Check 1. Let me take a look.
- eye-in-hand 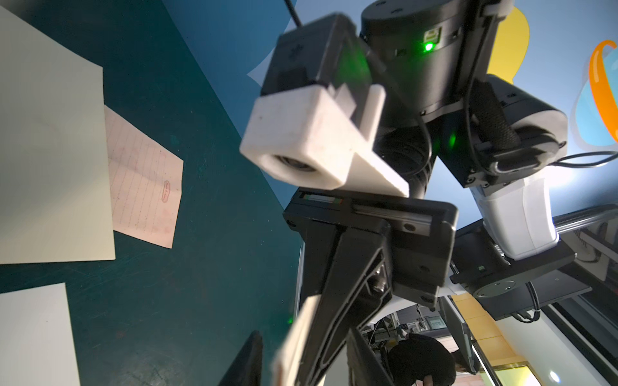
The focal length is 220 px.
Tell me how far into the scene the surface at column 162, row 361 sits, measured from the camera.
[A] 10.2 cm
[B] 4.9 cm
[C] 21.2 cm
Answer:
C
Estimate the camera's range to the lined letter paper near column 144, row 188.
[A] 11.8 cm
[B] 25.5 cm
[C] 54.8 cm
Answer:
B
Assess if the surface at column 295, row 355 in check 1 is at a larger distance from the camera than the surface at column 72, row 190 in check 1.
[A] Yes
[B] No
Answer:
B
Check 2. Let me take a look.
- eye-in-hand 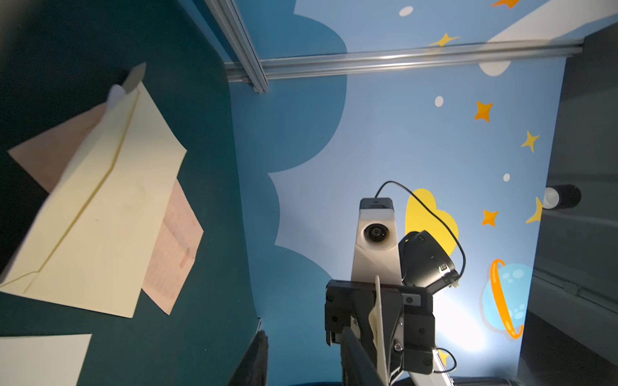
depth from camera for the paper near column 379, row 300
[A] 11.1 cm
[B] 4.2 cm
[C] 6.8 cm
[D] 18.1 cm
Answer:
D
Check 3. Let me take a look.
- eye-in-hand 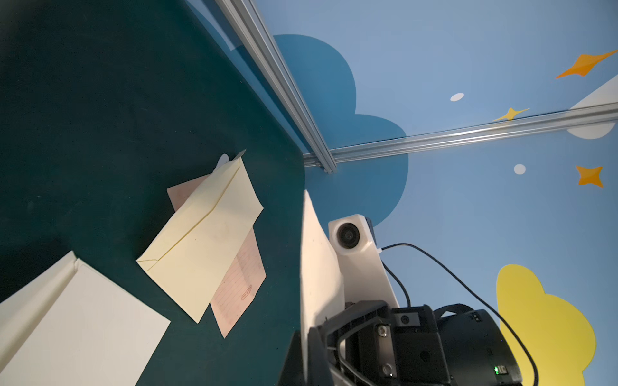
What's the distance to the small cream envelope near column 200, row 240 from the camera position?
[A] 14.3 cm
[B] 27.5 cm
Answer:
B
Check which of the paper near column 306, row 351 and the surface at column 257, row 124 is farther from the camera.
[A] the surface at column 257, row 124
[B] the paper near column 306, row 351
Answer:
A
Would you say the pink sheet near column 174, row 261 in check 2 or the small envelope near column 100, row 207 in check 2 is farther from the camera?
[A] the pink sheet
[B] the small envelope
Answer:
A
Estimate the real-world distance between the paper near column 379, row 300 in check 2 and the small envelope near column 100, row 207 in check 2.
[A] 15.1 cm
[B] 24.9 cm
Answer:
B
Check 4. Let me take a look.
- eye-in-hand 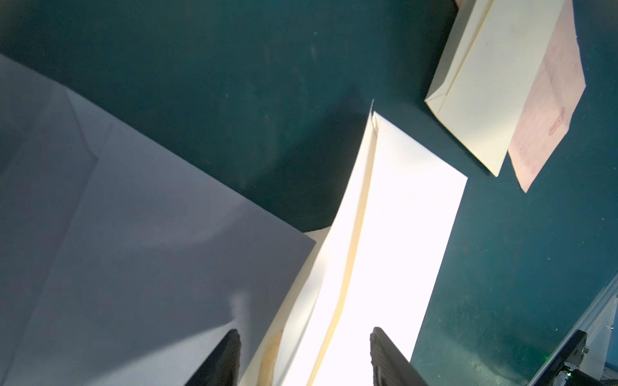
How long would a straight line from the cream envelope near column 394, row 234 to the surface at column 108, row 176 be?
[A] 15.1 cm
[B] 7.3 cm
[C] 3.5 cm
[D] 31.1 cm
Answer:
A
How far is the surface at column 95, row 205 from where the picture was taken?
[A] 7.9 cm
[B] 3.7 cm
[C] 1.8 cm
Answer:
A
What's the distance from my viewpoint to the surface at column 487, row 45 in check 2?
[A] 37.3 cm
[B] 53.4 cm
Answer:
B
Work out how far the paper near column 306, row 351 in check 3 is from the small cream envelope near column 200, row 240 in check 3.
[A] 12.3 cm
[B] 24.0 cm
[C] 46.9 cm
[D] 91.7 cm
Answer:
B
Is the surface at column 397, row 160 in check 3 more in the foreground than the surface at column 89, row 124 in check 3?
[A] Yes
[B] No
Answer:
B
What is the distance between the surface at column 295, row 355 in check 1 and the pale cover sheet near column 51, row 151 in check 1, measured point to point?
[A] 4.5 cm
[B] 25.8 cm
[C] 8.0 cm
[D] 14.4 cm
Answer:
B
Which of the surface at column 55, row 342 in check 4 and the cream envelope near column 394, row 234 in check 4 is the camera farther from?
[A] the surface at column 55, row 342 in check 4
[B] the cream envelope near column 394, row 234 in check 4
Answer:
B
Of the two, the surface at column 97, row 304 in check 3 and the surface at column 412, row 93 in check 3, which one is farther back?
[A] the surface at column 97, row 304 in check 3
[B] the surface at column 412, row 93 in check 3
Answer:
B
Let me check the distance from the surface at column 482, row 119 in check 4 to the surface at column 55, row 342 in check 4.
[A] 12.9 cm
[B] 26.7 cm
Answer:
B
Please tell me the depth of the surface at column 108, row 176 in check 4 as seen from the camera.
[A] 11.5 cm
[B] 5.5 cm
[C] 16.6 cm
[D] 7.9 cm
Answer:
D
